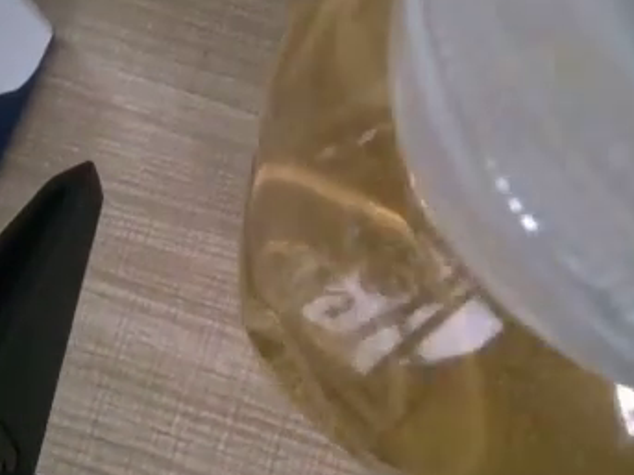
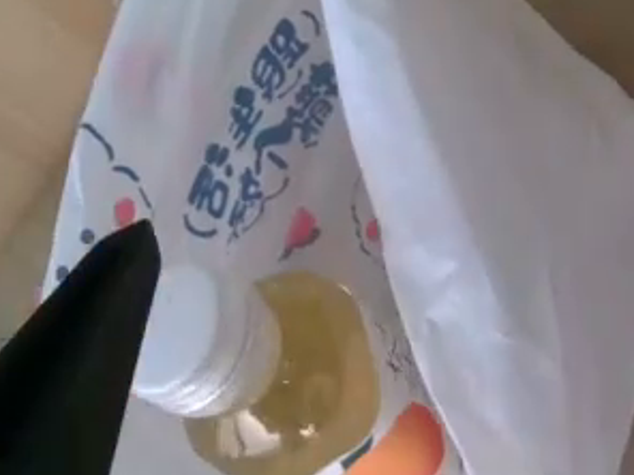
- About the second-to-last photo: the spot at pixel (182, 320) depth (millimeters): 190
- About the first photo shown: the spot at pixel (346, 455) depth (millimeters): 185
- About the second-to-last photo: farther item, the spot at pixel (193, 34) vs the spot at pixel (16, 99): spot at pixel (193, 34)
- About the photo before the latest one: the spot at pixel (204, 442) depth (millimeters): 183
